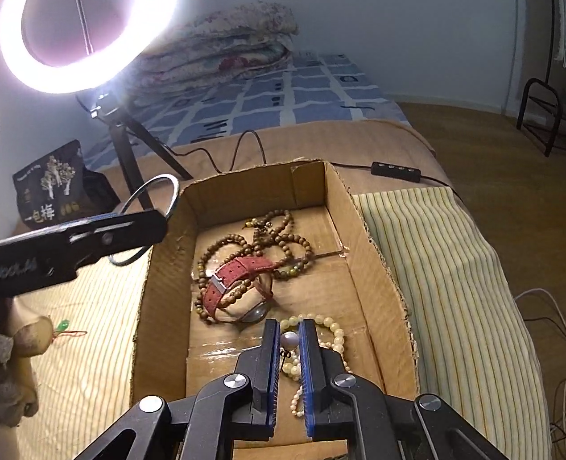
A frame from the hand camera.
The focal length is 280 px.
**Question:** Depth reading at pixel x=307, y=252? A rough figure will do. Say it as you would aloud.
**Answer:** twenty-six centimetres

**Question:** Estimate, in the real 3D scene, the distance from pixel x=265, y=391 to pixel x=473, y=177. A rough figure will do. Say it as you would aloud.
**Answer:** one hundred ten centimetres

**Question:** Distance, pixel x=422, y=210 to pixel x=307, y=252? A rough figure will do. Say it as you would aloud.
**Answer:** fifteen centimetres

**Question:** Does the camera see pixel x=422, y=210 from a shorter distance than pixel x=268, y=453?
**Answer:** nope

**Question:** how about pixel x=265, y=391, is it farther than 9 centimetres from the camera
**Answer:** nope

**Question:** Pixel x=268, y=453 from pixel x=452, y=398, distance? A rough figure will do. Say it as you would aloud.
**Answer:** fourteen centimetres

